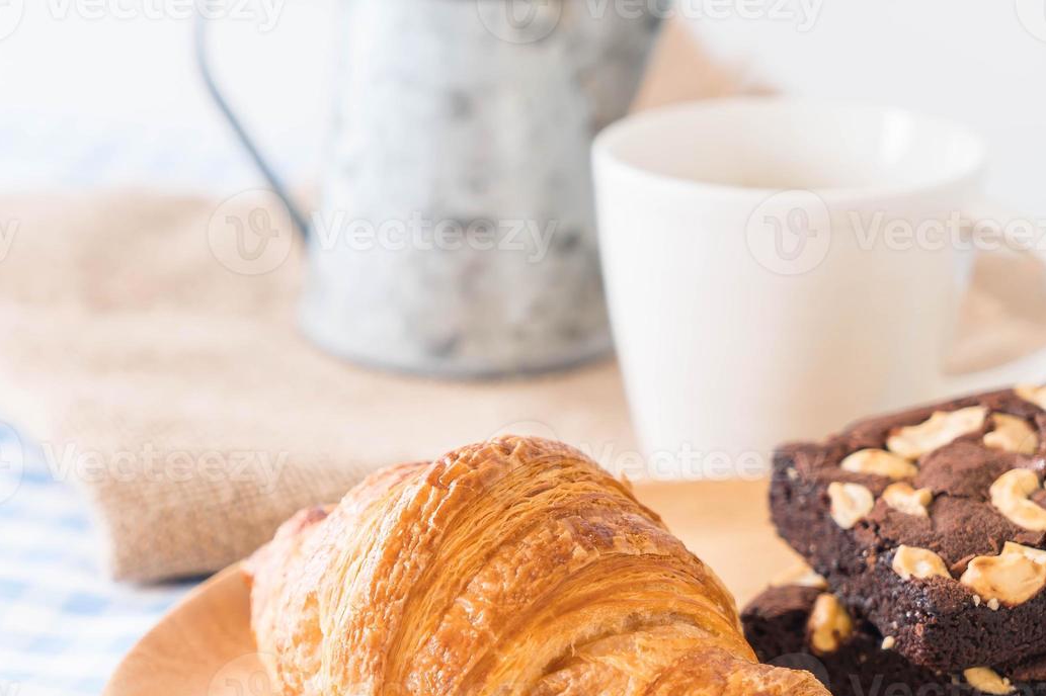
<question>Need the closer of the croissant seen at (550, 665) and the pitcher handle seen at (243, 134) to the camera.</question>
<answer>The croissant</answer>
